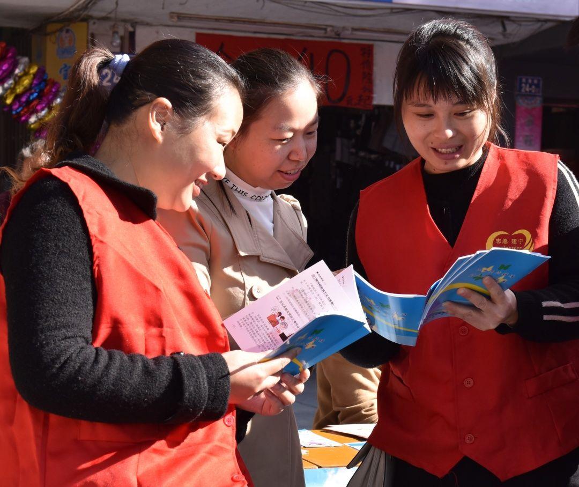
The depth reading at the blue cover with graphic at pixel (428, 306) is 1.47 meters.
